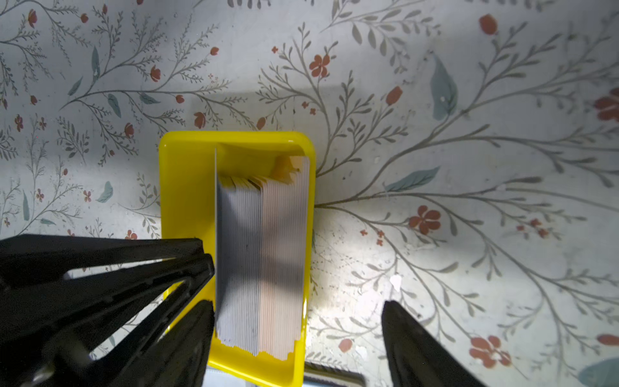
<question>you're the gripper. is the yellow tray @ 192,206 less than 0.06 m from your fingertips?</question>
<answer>No.</answer>
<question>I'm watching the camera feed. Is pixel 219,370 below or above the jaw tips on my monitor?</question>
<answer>Below.</answer>
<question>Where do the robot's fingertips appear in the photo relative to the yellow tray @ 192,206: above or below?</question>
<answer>Below.</answer>
